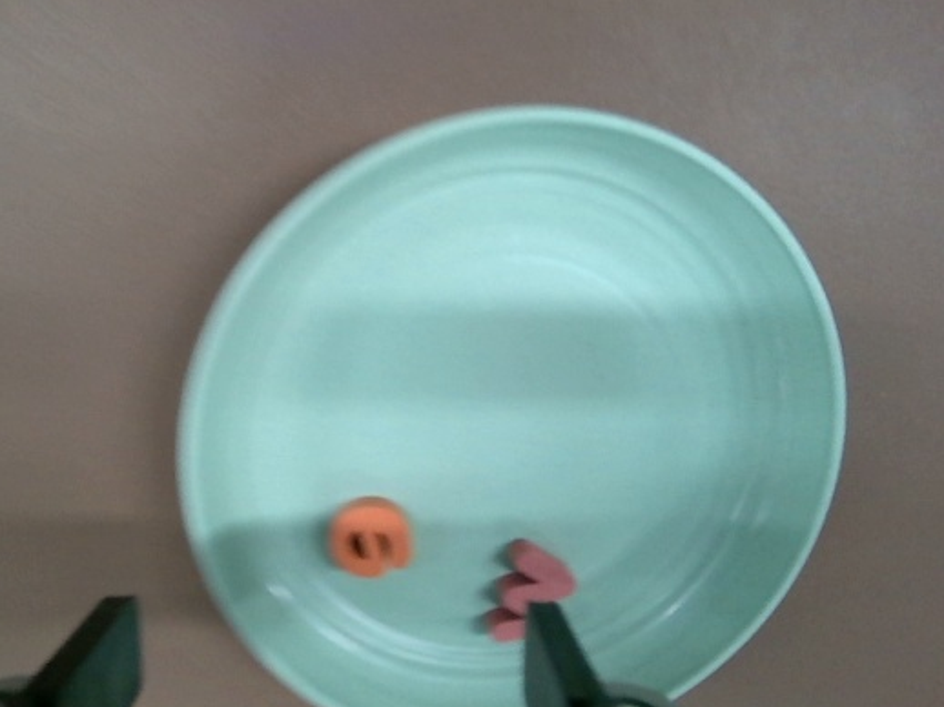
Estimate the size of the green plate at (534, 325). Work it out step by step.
Physical size ≈ 19.6 cm
Opposite edges: (190, 538), (830, 310)
Size in the image = √((830 - 190)² + (538 - 310)²) = 679 px
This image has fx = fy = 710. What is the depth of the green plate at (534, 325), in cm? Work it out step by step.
Depth = focal length · physical size / size in the image = 710 · 19.6 / 679 = 20.5 cm
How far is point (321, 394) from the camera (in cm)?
21.3
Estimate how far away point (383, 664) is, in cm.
23.1
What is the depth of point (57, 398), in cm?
21.3
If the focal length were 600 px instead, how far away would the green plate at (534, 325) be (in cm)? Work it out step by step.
Depth = focal length · physical size / size in the image = 600 · 19.6 / 679 = 17.3 cm
